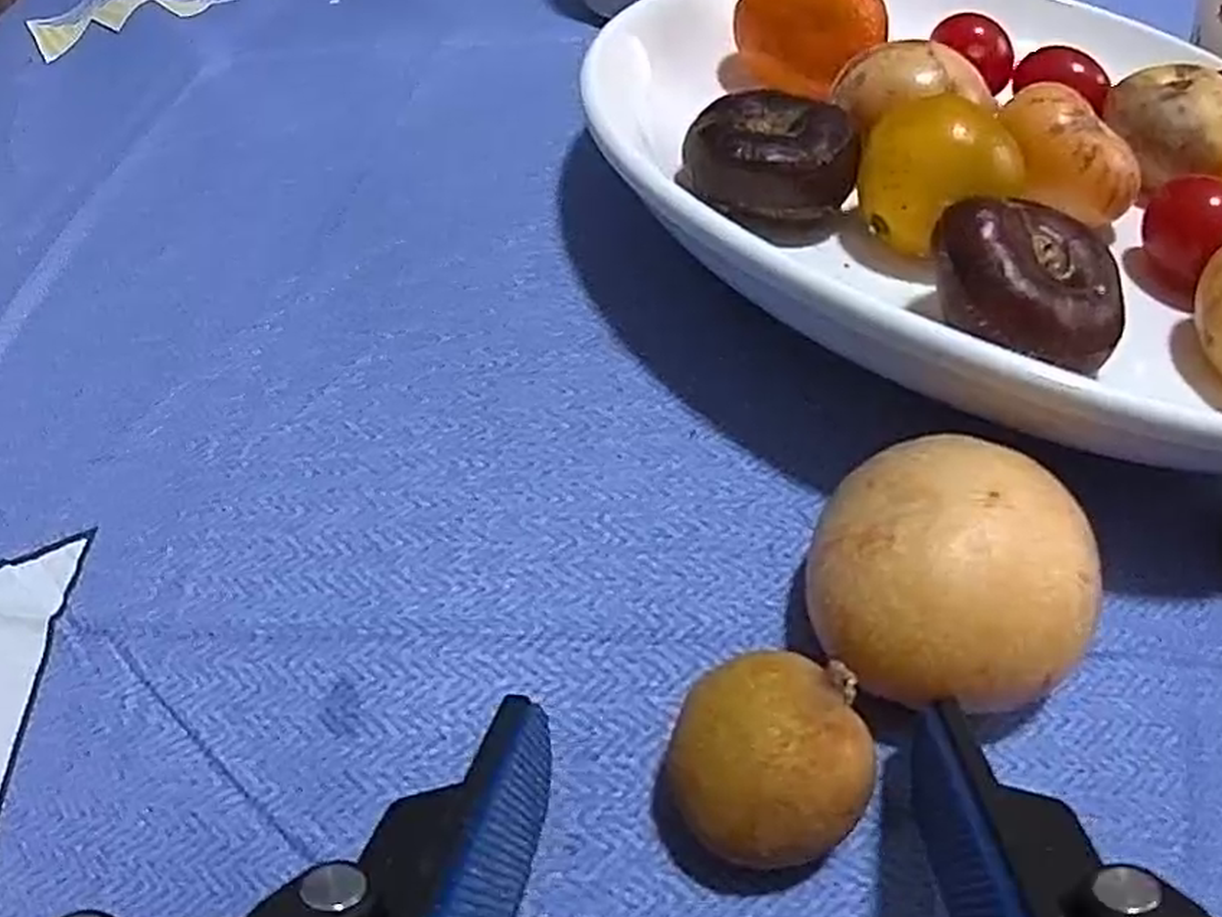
Is the gripper opening of 1cm wide enough to fit around the small orange-brown fruit at (771, 760)? (yes/no)

No.

On screen, relative to the large pale round fruit at (954, 594), is the white oval plate at (685, 87) up or down?

Up.

In the camera view, which way is the large pale round fruit at (954, 594) from the white oval plate at (685, 87): left or right?

Right.

compared to the small orange-brown fruit at (771, 760), is the white oval plate at (685, 87) farther from or closer to the camera?

Farther.

